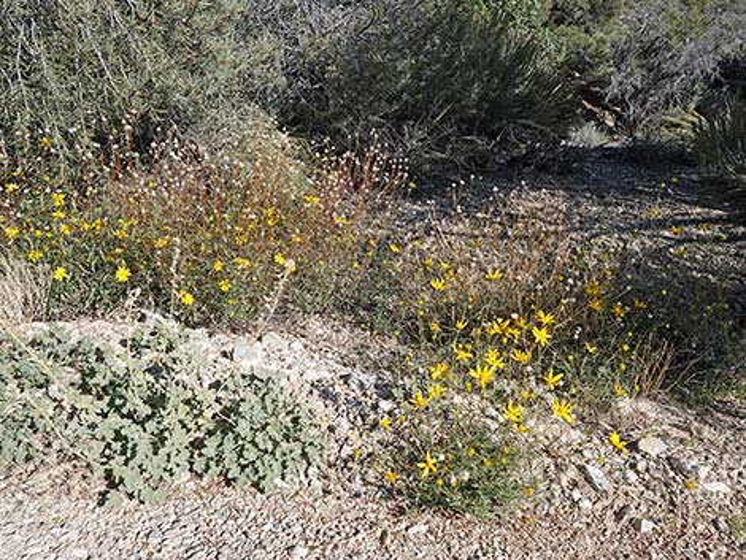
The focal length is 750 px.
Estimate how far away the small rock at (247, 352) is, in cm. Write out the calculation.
Edges: (231, 352), (263, 352)
Real span ≈ 14.1 cm
Span in pixels = 263 − 231 = 32 px
Depth = focal length × real span ÷ span in pixels = 750 × 14.1 ÷ 32 = 330.5 cm
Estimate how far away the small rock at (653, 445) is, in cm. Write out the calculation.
Edges: (638, 440), (665, 450)
Real span ≈ 12.2 cm
Span in pixels = √((665 − 638)² + (450 − 440)²) = 29 px
Depth = focal length × real span ÷ span in pixels = 750 × 12.2 ÷ 29 = 315.5 cm
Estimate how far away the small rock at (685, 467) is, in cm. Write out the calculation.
Edges: (667, 461), (699, 474)
Real span ≈ 13.8 cm
Span in pixels = √((699 − 667)² + (474 − 461)²) = 35 px
Depth = focal length × real span ÷ span in pixels = 750 × 13.8 ÷ 35 = 295.7 cm
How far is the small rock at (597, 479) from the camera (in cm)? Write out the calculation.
Edges: (586, 464), (605, 491)
Real span ≈ 12.7 cm
Span in pixels = √((605 − 586)² + (491 − 464)²) = 33 px
Depth = focal length × real span ÷ span in pixels = 750 × 12.7 ÷ 33 = 288.6 cm
